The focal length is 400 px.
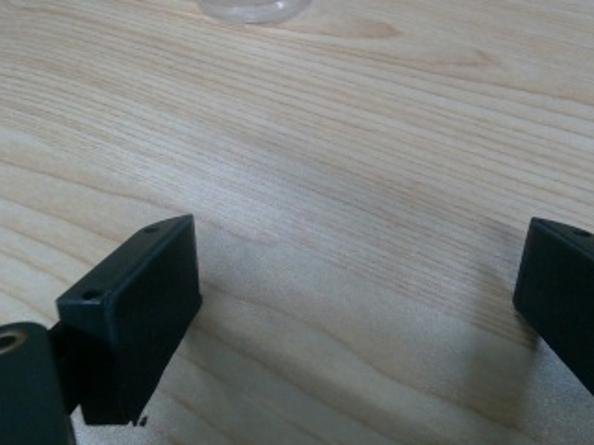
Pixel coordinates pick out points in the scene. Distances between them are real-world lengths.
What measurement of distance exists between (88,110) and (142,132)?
2.2cm

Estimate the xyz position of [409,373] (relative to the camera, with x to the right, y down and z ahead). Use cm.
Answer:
(2.6, 3.5, 9.2)

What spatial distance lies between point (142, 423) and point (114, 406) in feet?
0.101

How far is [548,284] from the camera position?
7.8cm

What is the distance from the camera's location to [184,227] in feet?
0.279

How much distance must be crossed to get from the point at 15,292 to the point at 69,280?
13mm

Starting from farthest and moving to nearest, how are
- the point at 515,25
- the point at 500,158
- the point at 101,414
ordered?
the point at 515,25, the point at 500,158, the point at 101,414

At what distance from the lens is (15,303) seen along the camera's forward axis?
10.5cm

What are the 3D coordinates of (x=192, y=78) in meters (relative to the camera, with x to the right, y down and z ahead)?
(-0.036, -0.049, 0.139)

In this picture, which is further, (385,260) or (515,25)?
(515,25)

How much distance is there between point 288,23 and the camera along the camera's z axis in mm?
151

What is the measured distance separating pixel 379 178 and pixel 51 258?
93 mm

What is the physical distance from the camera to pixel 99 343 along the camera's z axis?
0.062 m

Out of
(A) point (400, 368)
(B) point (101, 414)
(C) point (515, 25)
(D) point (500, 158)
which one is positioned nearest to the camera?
(B) point (101, 414)

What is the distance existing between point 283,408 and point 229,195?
0.192 ft

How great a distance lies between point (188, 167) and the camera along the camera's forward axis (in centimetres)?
12.2

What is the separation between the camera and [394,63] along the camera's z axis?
13.9 centimetres

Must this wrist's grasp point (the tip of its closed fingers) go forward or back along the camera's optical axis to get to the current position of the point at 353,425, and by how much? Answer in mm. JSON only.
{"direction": "back", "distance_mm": 24}

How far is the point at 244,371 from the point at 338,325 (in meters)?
0.025

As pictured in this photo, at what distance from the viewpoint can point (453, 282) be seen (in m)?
0.102

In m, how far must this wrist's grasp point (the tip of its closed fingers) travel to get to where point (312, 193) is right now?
0.018

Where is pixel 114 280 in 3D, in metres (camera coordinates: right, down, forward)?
(-0.029, 0.009, 0.065)

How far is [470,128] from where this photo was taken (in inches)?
4.90

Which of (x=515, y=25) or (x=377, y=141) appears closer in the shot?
(x=377, y=141)

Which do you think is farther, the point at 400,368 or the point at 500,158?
the point at 500,158

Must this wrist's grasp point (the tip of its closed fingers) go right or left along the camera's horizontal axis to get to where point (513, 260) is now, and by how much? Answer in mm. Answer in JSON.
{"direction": "right", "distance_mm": 43}

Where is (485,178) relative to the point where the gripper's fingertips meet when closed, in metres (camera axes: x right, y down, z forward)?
(0.041, -0.019, 0.004)
